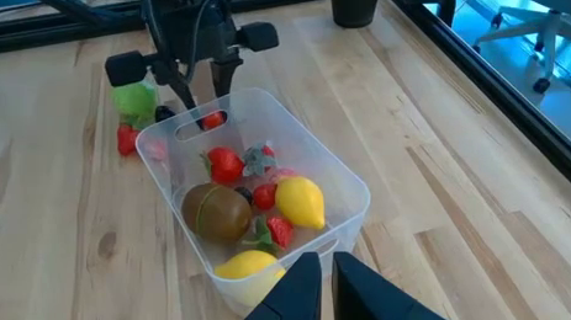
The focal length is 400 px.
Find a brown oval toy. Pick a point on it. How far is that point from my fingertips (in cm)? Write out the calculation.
Where the fingertips would meet: at (330, 267), depth ≈ 10.9 cm
Brown oval toy: at (216, 209), depth ≈ 35.5 cm
Forward = object depth - fingertip depth = 35.5 - 10.9 = 24.6 cm
Right of the fingertips ≈ -7.7 cm
Down from the fingertips ≈ -0.9 cm
Straight-line distance = sqrt(forward^2 + right^2 + down^2) = sqrt(24.6^2 + (-7.7)^2 + (-0.9)^2) = 25.8 cm
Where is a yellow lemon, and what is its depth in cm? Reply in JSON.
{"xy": [249, 261], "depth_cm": 29.9}
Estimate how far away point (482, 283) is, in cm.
35.1
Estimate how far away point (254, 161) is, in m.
0.407
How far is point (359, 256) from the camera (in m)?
0.373
